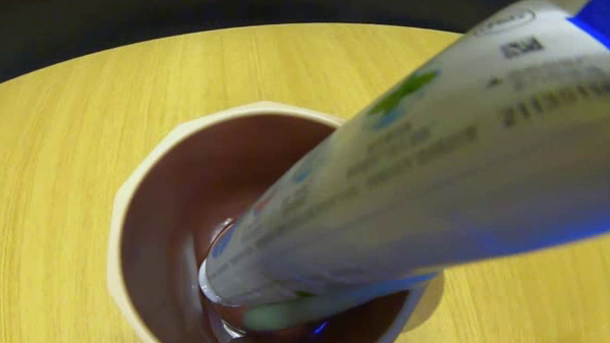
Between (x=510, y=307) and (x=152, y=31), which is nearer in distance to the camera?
(x=510, y=307)

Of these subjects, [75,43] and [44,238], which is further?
[75,43]

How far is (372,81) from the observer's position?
12.97 inches

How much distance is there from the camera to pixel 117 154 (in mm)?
253

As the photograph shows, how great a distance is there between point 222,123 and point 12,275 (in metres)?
0.259

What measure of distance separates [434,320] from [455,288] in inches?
1.37

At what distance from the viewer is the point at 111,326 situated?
18.0 cm

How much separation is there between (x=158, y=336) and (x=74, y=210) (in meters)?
0.213

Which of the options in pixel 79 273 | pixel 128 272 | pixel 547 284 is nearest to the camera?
pixel 128 272

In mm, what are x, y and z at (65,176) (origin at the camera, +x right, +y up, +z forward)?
(-212, 3, 234)

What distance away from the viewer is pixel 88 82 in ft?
0.963

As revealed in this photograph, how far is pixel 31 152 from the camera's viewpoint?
24.2 centimetres

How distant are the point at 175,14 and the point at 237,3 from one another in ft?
0.255

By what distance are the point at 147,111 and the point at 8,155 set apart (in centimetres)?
16.8

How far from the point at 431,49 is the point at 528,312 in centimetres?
36.6

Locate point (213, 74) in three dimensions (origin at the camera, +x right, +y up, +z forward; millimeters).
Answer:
(-91, 115, 312)

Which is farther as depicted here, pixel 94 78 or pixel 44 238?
pixel 94 78

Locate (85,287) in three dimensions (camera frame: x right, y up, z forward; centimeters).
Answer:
(-16.7, -9.5, 19.0)

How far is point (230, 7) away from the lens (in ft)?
1.101

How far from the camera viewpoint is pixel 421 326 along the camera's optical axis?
0.685ft

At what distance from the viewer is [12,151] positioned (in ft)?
0.785

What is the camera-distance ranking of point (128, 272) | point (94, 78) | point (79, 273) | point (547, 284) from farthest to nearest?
point (94, 78) > point (547, 284) > point (79, 273) > point (128, 272)

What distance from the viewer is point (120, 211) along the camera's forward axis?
0.082 metres
